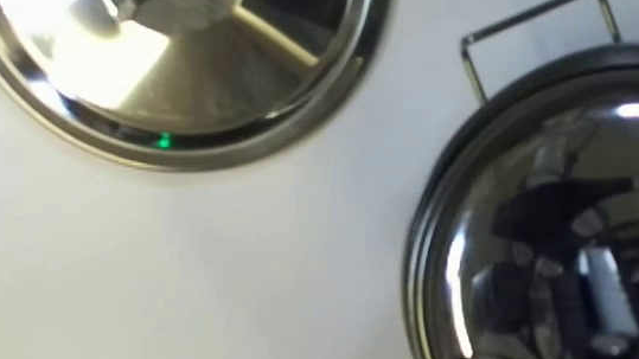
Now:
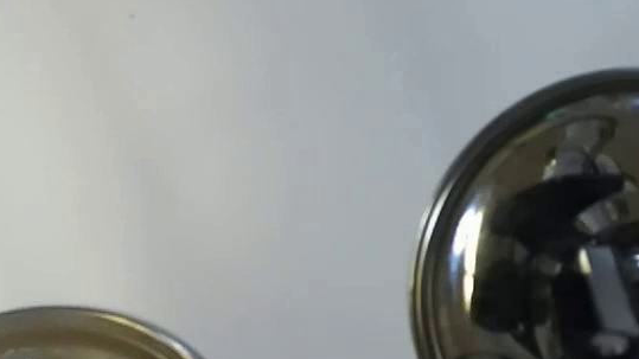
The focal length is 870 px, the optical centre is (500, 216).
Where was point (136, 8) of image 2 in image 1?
out of view
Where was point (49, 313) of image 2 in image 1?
out of view
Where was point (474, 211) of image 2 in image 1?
moved
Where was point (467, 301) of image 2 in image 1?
moved
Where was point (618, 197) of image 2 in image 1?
moved
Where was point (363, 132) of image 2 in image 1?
out of view
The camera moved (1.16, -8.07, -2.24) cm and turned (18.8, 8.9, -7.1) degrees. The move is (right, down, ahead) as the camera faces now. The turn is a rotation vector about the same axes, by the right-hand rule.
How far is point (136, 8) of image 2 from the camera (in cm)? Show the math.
Match in image 1: out of view, so can't triangulate
Depth by eye: about 23.7 cm
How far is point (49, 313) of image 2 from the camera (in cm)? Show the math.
Match in image 1: out of view, so can't triangulate
Depth by eye: about 22.5 cm
